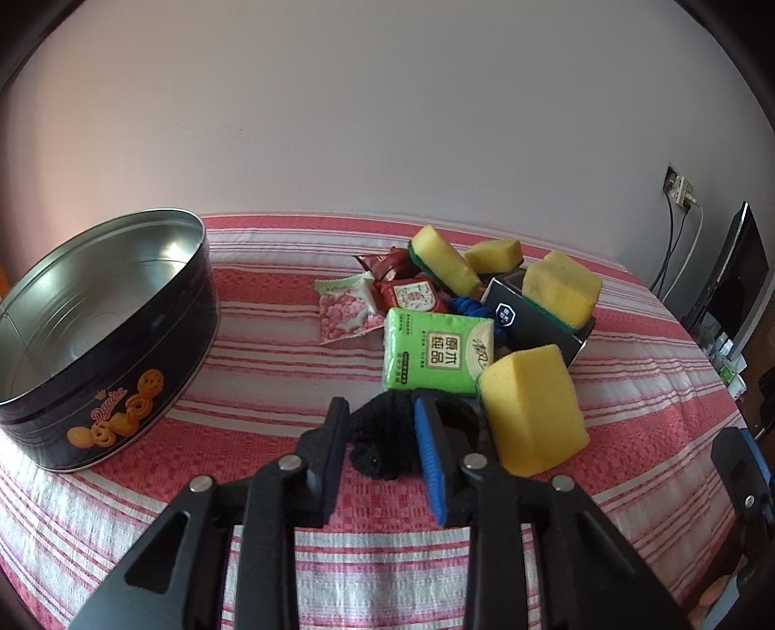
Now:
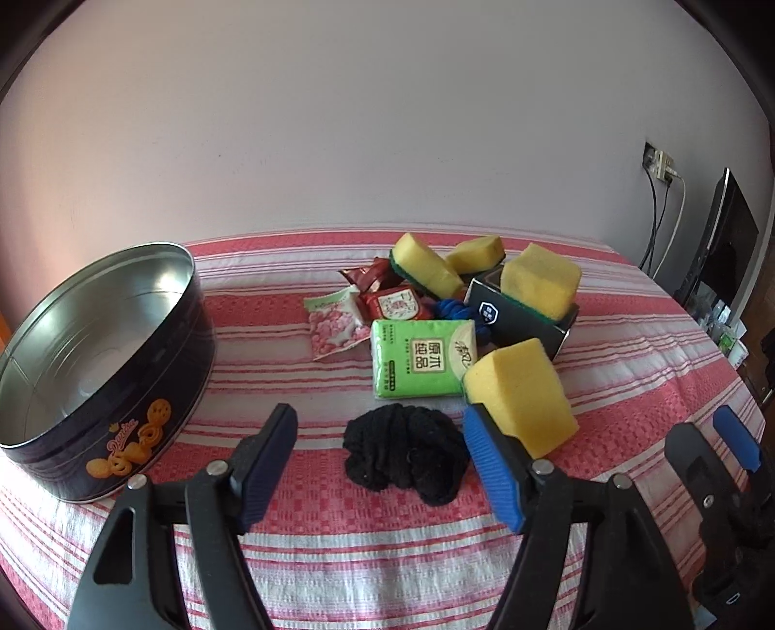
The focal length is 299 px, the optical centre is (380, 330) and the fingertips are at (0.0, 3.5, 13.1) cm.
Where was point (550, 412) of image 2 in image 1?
[563, 422]
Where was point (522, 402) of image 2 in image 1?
[538, 409]
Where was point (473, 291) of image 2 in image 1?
[492, 291]
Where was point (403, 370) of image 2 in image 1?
[417, 363]
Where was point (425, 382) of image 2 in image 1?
[438, 378]
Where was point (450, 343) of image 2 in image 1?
[468, 340]
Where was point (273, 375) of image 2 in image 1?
[276, 356]
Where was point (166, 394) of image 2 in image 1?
[160, 365]
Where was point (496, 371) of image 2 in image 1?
[515, 374]
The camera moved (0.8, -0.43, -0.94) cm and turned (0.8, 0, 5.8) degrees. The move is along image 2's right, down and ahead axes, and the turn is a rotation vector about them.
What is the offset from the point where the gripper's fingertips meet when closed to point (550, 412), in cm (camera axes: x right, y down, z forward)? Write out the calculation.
Match in image 1: (563, 422)
Lens distortion: too large to triangulate
Depth by eye: about 12.9 cm
Right of the camera: about 8.5 cm
Down from the camera: about 4.1 cm
From the fingertips = (right, down, depth) - fingertips = (8.5, 4.1, 12.9) - (0.0, 3.5, 13.1) = (8.5, 0.6, -0.2) cm
Would closing now pinch that exact spot? no
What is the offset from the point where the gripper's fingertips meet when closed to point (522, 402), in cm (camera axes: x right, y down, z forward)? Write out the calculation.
Match in image 1: (538, 409)
Lens distortion: too large to triangulate
Depth by eye: about 12.9 cm
Right of the camera: about 6.8 cm
Down from the camera: about 3.5 cm
From the fingertips = (right, down, depth) - fingertips = (6.8, 3.5, 12.9) - (0.0, 3.5, 13.1) = (6.8, 0.0, -0.2) cm
Would closing now pinch that exact spot? no
